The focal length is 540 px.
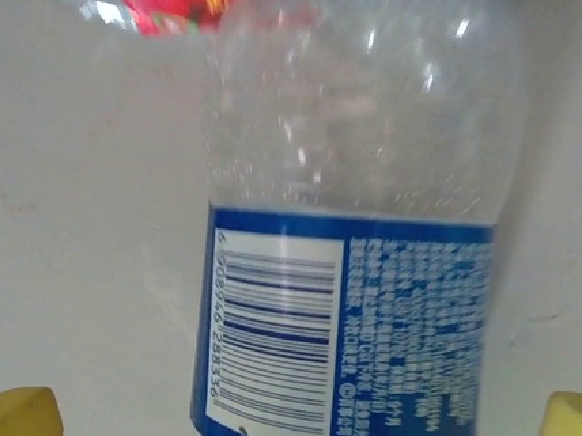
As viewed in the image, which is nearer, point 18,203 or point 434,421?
point 434,421

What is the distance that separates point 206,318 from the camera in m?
0.096

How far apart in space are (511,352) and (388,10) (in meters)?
0.085

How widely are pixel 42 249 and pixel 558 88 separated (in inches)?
5.87

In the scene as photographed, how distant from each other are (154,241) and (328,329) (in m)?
0.084

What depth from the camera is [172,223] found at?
5.95 inches

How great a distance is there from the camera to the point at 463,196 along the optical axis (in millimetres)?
85

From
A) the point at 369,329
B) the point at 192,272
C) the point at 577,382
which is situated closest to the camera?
the point at 369,329

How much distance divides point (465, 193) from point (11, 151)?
0.141m

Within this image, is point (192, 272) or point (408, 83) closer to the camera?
point (408, 83)

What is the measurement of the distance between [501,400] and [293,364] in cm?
7.0

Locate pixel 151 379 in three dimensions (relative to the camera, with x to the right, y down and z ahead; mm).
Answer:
(-40, 46, 151)

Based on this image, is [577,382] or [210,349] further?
[577,382]

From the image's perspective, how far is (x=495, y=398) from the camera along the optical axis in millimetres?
129

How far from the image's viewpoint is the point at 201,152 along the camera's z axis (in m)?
0.150

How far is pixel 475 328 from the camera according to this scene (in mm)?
89

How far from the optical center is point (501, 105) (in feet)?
0.432

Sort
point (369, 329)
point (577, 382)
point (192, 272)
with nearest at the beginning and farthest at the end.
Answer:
point (369, 329)
point (577, 382)
point (192, 272)

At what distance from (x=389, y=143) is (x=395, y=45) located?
0.019 meters

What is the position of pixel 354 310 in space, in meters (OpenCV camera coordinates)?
(0.010, 0.014, 0.082)

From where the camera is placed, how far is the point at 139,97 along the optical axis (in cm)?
15.5

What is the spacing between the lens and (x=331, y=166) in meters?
0.087

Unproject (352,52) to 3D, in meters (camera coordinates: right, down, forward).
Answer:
(0.011, -0.028, 0.091)
